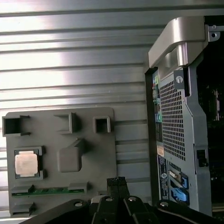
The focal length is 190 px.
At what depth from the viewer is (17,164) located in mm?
347

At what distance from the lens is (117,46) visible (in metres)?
0.39

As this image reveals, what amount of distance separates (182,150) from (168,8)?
0.31 meters

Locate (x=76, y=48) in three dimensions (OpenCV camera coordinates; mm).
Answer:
(-75, -132, 385)

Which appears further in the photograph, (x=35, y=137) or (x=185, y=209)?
(x=35, y=137)

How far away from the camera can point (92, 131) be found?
37.4cm

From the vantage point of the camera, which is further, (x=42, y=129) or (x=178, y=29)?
(x=42, y=129)

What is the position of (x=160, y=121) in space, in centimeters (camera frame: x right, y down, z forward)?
(8.8, 1.7, 34.0)

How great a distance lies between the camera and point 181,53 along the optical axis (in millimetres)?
228

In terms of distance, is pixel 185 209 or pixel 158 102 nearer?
pixel 185 209

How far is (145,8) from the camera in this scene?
0.40 meters

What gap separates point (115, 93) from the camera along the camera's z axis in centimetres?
38.6

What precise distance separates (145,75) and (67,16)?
206 mm

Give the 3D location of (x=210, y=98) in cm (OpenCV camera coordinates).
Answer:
(19.5, -2.7, 37.3)

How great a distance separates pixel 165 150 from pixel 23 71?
0.32m

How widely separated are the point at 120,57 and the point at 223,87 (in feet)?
0.71

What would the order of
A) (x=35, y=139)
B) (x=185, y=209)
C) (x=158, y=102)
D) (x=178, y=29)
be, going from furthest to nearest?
(x=35, y=139)
(x=158, y=102)
(x=178, y=29)
(x=185, y=209)

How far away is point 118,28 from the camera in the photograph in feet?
1.28

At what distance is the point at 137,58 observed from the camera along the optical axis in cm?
39.1

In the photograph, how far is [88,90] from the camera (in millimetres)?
383

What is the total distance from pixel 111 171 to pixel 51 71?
0.24 meters

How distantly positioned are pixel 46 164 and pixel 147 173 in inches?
8.08

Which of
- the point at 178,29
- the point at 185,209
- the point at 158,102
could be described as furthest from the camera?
the point at 158,102
